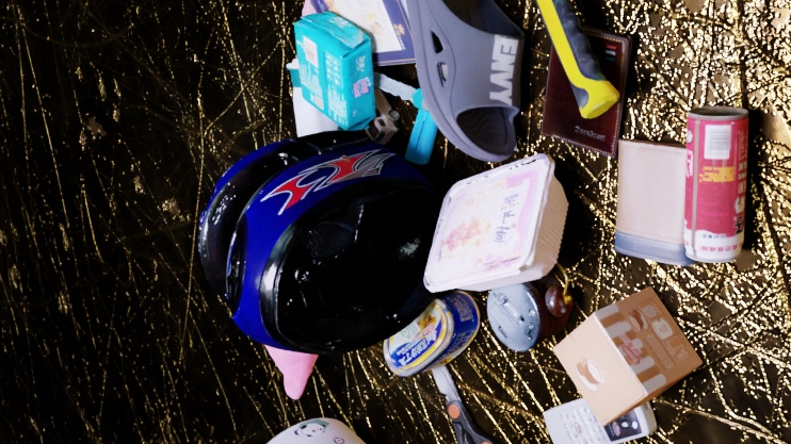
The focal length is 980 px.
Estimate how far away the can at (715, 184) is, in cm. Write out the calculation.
Edge pixels: (717, 107), (713, 262)
Real size across the view ≈ 13.9 cm
Apparent size = sqrt((717 - 713)^2 + (262 - 107)^2) = 155 px
Distance = focal length * real size / apparent size = 980 * 13.9 / 155 = 87.9 cm
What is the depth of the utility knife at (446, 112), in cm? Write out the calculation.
Edge pixels: (375, 84), (515, 84)
Real size across the view ≈ 16.0 cm
Apparent size = 515 - 375 = 140 px
Distance = focal length * real size / apparent size = 980 * 16.0 / 140 = 112.0 cm
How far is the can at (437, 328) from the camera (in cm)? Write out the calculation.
Edge pixels: (391, 372), (475, 302)
Real size across the view ≈ 13.4 cm
Apparent size = sqrt((475 - 391)^2 + (372 - 302)^2) = 109 px
Distance = focal length * real size / apparent size = 980 * 13.4 / 109 = 120.5 cm
